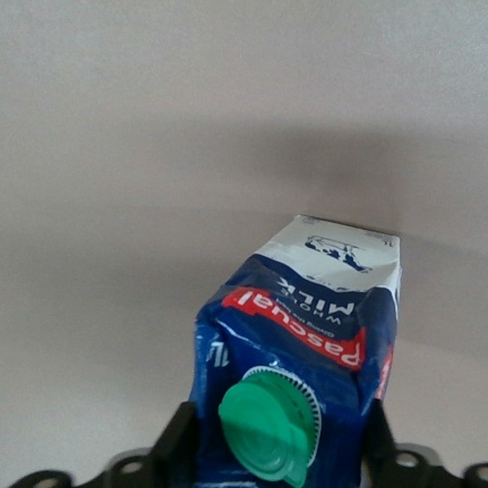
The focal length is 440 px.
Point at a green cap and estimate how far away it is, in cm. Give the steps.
Pixel: (267, 421)
Endpoints: (219, 410), (317, 440)
Size in the image = sqrt((317 - 219)^2 + (440 - 410)^2) = 102 px
True size: about 3.3 cm
Distance from the camera = focal length * true size / size in the image = 440 * 3.3 / 102 = 14.2 cm
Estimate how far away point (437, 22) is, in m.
0.248
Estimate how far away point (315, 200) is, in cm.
30.1
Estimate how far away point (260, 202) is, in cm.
31.0
